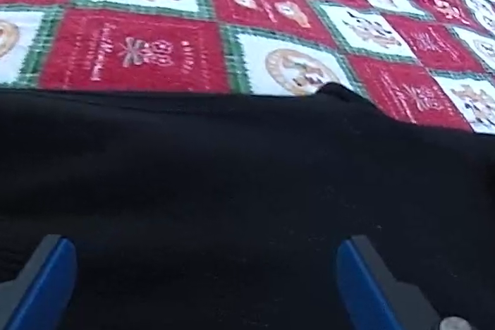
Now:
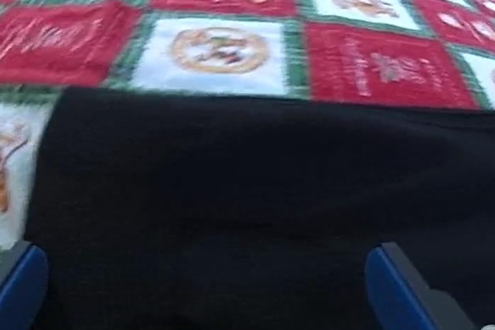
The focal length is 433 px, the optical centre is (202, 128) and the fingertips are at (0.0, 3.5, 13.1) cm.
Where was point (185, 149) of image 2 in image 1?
out of view
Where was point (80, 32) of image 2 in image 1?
out of view
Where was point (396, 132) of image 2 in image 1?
[69, 117]
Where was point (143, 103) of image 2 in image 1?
out of view
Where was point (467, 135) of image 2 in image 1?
[178, 119]
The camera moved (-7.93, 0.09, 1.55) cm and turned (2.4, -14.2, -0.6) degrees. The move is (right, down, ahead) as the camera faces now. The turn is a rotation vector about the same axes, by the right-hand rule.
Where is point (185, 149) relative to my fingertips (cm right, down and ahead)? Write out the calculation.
Match in image 1: out of view, so can't triangulate
Depth: about 14.0 cm
Right of the camera = (x - centre x) * depth / focal length = (185 - 202) * 14.0 / 433 = -0.5 cm
Down from the camera = (y - centre y) * depth / focal length = (149 - 128) * 14.0 / 433 = 0.7 cm
Offset = (right, down, depth) - fingertips = (-0.5, 0.7, 14.0) - (0.0, 3.5, 13.1) = (-0.5, -2.8, 0.9) cm
Between the fingers? no
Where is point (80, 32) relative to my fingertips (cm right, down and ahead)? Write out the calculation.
Match in image 1: out of view, so can't triangulate
Depth: about 23.5 cm
Right of the camera: about -6.9 cm
Down from the camera: about -5.5 cm
Offset = (right, down, depth) - fingertips = (-6.9, -5.5, 23.5) - (0.0, 3.5, 13.1) = (-6.9, -9.0, 10.4) cm
Between the fingers? no
